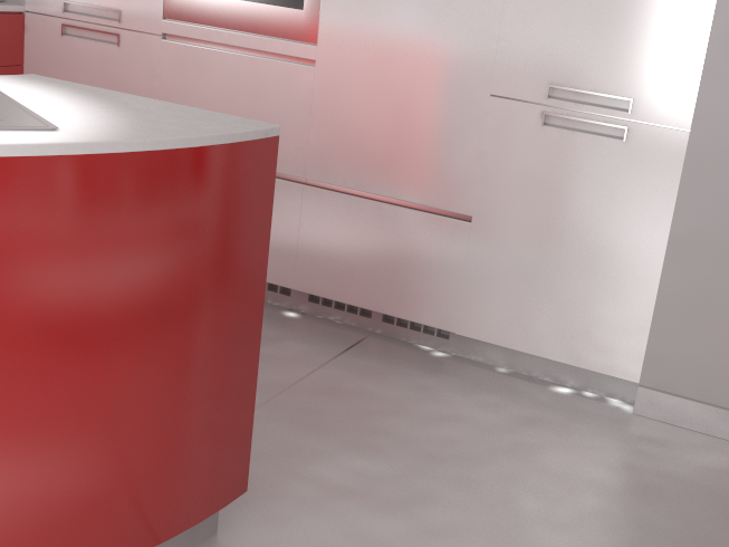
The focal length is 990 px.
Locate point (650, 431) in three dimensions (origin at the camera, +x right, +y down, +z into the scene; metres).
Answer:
(0.83, 0.46, 2.84)

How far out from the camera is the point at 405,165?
3.12 meters

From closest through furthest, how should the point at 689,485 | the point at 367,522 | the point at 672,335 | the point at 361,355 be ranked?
the point at 367,522, the point at 689,485, the point at 672,335, the point at 361,355

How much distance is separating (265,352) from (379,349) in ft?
1.22

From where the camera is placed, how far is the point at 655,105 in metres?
2.73

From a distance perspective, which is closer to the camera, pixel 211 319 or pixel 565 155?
pixel 211 319

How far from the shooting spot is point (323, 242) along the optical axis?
332cm

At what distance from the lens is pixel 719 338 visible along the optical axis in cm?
280

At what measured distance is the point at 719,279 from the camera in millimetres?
2762

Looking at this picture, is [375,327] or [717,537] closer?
[717,537]

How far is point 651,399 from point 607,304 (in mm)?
310

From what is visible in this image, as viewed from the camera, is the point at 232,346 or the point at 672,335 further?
the point at 672,335

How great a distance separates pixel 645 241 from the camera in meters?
2.83

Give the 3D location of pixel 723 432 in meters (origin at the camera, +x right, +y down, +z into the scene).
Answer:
(1.05, 0.47, 2.84)

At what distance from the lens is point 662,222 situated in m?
2.80

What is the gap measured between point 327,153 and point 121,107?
140 cm

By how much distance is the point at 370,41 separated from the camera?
307 cm

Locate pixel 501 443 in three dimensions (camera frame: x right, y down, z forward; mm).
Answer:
(372, 460, 2673)

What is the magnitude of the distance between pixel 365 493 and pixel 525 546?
0.40m

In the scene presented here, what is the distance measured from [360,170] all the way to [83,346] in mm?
1660

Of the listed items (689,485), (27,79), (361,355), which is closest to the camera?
(27,79)

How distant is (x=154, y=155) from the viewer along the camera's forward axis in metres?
1.64

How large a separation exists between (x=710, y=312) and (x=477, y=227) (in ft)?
2.43
